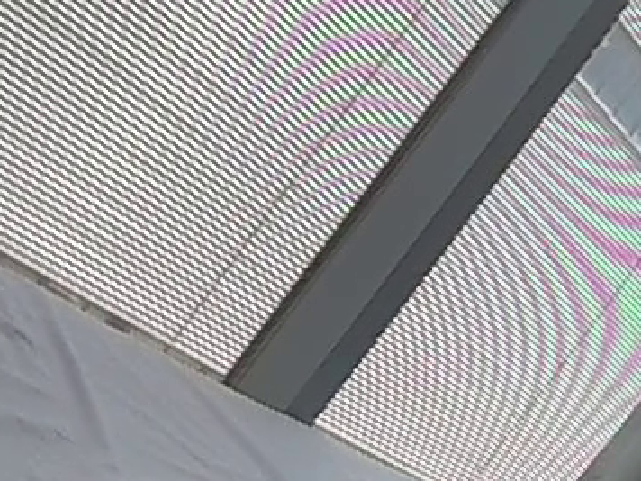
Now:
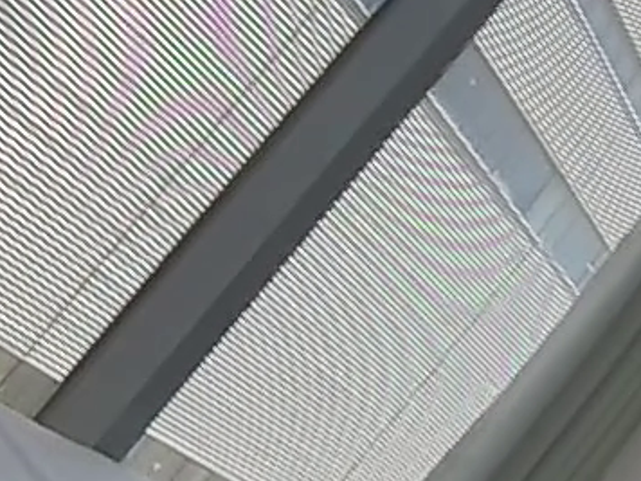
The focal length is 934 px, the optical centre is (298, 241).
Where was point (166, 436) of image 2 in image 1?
[347, 410]
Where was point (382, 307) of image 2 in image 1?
[564, 263]
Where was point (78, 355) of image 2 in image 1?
[243, 340]
